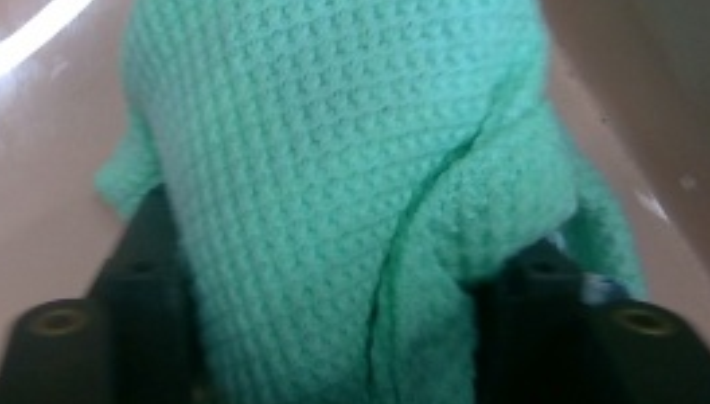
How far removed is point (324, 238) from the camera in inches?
3.11

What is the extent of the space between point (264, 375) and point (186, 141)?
0.115 feet

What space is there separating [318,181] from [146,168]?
3.2 cm

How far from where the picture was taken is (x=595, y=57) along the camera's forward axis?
0.409 feet

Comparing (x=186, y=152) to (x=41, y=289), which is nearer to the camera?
(x=186, y=152)

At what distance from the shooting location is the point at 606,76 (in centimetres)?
12.5

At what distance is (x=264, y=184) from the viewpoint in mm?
80

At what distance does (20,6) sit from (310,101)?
2.51 inches

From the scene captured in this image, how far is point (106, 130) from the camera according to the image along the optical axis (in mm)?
106

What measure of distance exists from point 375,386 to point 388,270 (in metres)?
0.016

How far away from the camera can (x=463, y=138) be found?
0.085m

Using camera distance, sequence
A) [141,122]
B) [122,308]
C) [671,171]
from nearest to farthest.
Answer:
[122,308] < [141,122] < [671,171]

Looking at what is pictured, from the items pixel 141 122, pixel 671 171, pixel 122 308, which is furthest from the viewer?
pixel 671 171

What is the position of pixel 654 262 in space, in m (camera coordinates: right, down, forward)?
(0.062, 0.013, 0.131)

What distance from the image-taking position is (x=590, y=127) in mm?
127

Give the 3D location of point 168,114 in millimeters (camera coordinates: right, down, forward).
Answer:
(-28, -13, 84)

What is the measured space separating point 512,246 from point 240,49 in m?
0.046

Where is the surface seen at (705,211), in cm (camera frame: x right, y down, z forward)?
(7.0, 0.2, 12.7)

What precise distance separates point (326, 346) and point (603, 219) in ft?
0.167

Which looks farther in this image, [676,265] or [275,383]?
[676,265]

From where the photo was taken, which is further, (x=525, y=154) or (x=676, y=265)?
(x=676, y=265)

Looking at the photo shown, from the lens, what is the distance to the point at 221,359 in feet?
0.261

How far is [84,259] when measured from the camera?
0.347 feet
